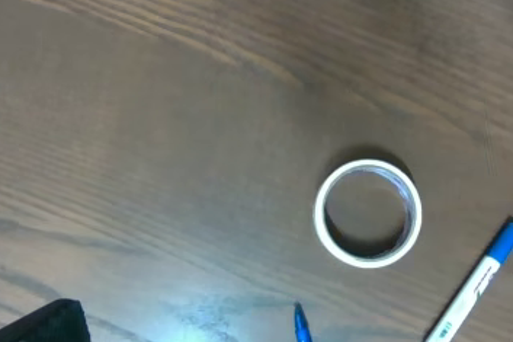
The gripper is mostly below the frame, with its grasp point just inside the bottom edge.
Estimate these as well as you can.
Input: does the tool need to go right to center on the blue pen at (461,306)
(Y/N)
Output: Y
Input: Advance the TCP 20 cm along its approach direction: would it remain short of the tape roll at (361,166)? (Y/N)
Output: Y
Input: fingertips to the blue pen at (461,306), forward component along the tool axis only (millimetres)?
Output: roughly 237 mm
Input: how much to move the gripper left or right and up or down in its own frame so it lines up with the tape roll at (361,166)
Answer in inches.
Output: right 2.1 in, down 4.6 in
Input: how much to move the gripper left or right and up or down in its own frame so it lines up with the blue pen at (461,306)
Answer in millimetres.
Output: right 137 mm, down 218 mm
